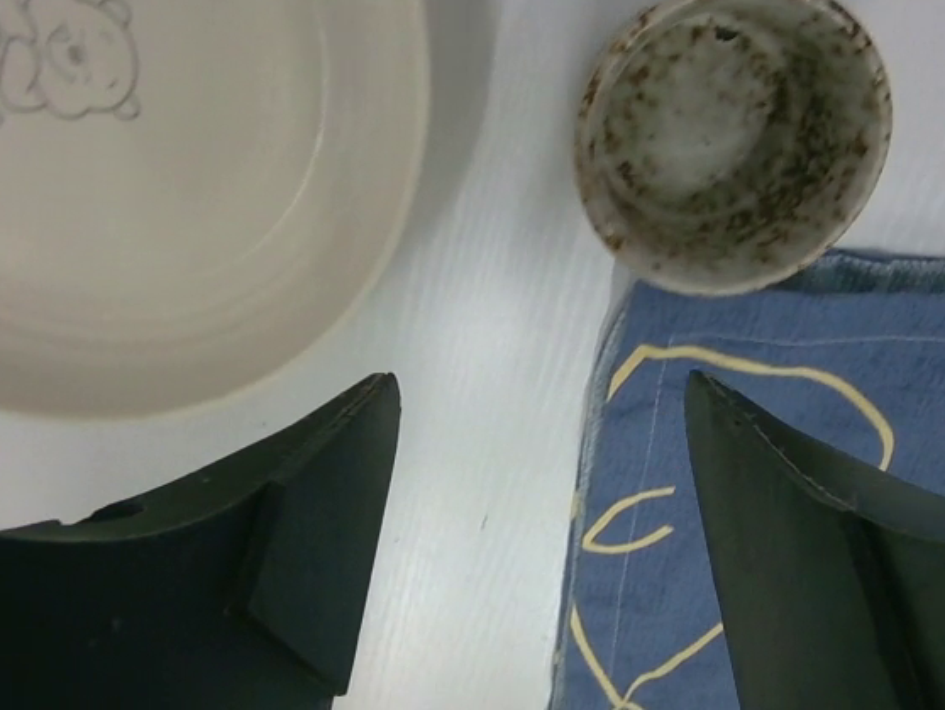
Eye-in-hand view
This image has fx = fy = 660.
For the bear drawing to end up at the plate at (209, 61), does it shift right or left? right
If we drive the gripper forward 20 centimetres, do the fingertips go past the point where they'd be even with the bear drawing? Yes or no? yes
